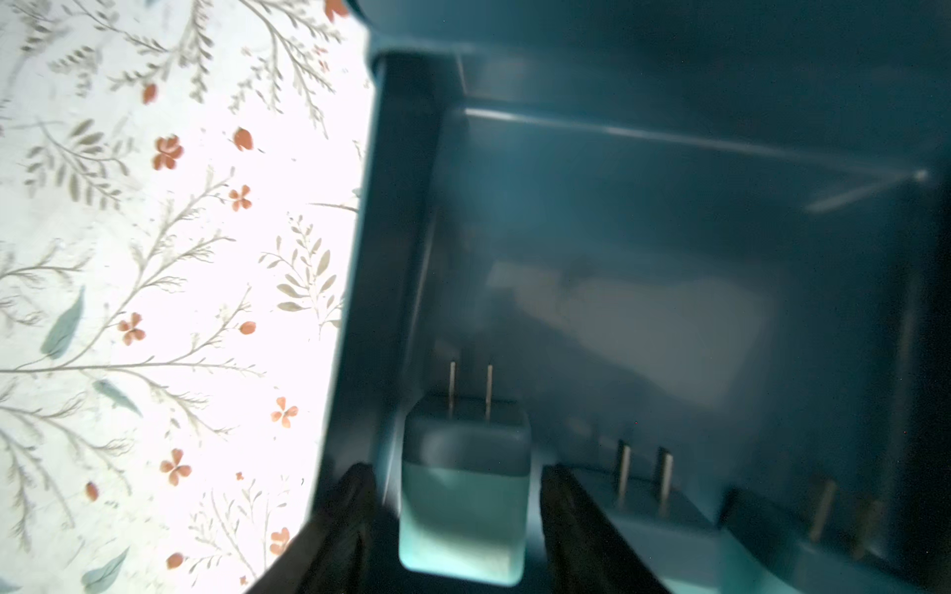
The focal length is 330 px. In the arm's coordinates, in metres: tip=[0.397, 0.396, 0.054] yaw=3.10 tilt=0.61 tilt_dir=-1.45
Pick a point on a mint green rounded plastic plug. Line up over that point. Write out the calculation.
Mint green rounded plastic plug: pixel (463, 503)
Where the gripper would land: (466, 478)
Gap right in the image ≈ -0.001 m
Gap up in the image ≈ -0.006 m
Image right, in the arm's axes = (cos(yaw), sin(yaw)) = (cos(3.10), sin(3.10)) = (-0.999, 0.042)
Image up, in the arm's axes = (-sin(yaw), cos(yaw)) = (-0.042, -0.999)
Move = gap right × image right + gap up × image up = -0.001 × (-0.999, 0.042) + (-0.006) × (-0.042, -0.999) = (0.001, 0.006) m
New position = tip + move = (0.397, 0.396) + (0.001, 0.006) = (0.398, 0.402) m
Length of the move = √(0.001² + 0.006²) = 0.006 m
Already lined up (within 0.02 m)? 0.006 < 0.02, so yes
